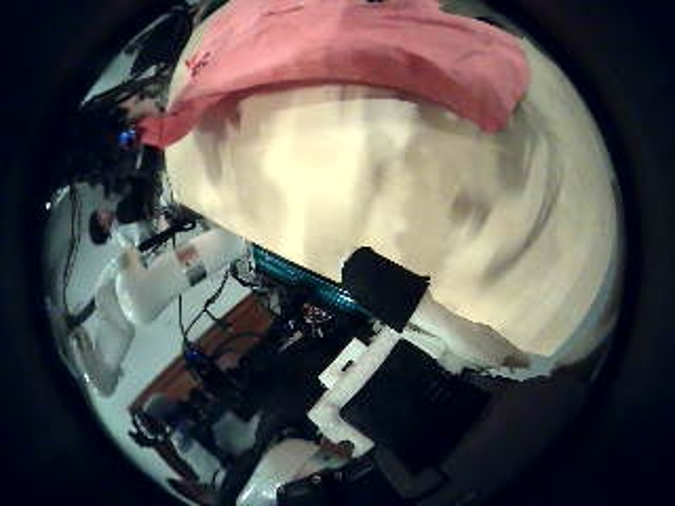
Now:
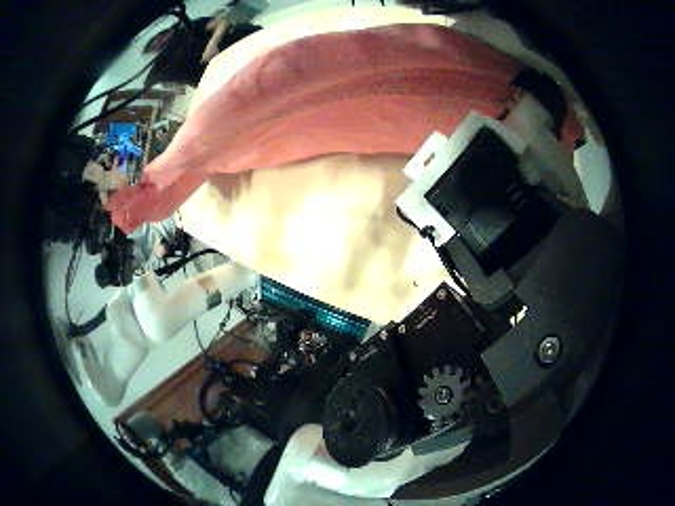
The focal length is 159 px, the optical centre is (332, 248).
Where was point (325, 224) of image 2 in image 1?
[313, 158]
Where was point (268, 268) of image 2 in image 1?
[252, 231]
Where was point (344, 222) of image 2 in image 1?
[341, 151]
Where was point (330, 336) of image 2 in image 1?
[333, 313]
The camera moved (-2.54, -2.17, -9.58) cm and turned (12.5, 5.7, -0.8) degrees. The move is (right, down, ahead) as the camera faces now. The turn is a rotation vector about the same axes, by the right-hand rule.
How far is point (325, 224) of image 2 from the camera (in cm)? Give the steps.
Match in image 1: (313, 158)
Lens distortion: too large to triangulate
Depth ≈ 27.3 cm
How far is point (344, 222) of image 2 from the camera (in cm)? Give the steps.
Match in image 1: (341, 151)
Lens distortion: too large to triangulate
Depth ≈ 26.1 cm
